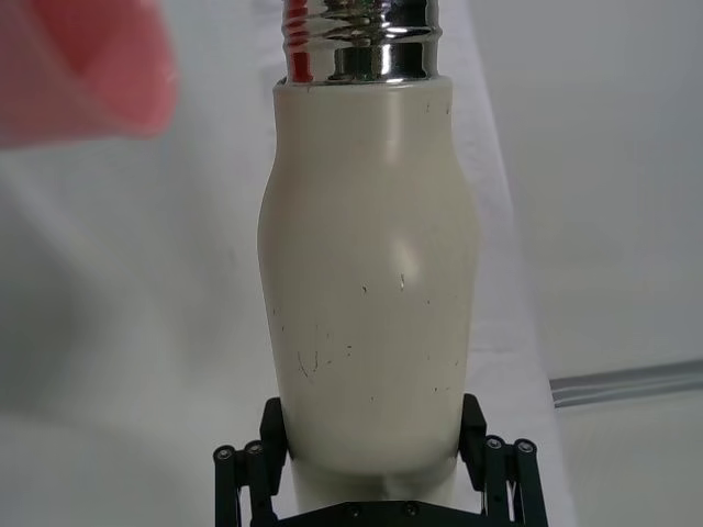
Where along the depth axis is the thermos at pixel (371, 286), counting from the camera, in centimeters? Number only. 10.9
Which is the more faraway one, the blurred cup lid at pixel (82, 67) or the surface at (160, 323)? surface at (160, 323)
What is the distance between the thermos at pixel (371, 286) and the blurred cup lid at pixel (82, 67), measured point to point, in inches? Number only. 4.6
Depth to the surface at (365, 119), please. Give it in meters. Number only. 0.098
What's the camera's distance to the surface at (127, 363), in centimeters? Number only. 22.5
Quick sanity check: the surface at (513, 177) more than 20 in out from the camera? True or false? True
